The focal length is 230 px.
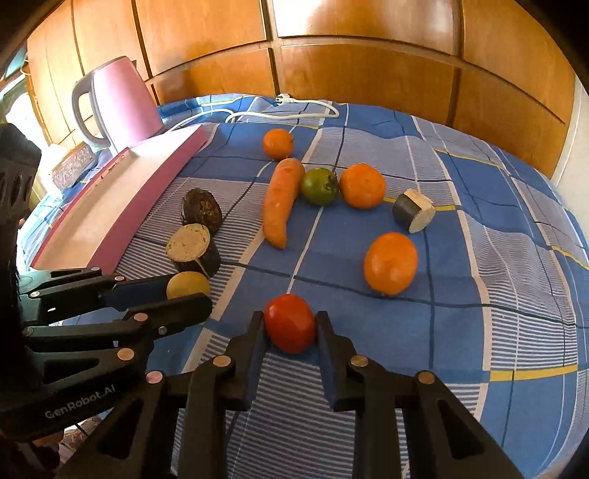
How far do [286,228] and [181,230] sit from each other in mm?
81

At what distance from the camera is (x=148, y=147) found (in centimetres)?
32.1

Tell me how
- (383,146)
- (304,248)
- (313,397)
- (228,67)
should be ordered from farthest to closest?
(228,67) → (383,146) → (304,248) → (313,397)

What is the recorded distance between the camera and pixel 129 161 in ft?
1.067

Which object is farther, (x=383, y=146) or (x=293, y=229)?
(x=383, y=146)

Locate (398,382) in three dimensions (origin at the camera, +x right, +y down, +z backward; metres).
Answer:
(0.039, 0.045, -0.066)

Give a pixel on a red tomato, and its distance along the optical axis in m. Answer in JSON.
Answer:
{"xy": [290, 322], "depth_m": 0.103}

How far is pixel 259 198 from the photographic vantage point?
0.685ft

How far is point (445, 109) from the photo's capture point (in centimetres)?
31.3

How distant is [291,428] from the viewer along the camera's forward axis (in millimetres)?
90

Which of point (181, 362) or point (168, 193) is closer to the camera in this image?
point (181, 362)

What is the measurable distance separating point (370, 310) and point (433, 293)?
0.046 meters

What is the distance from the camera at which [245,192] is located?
21.8 centimetres

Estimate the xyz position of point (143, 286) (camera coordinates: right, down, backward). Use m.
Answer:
(-0.090, 0.018, -0.118)

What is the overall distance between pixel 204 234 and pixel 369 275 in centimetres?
11.0

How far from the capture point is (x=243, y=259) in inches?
6.31

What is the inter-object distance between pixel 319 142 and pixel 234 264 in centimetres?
21.3

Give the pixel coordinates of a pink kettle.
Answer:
(123, 101)

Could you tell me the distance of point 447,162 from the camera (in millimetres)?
233
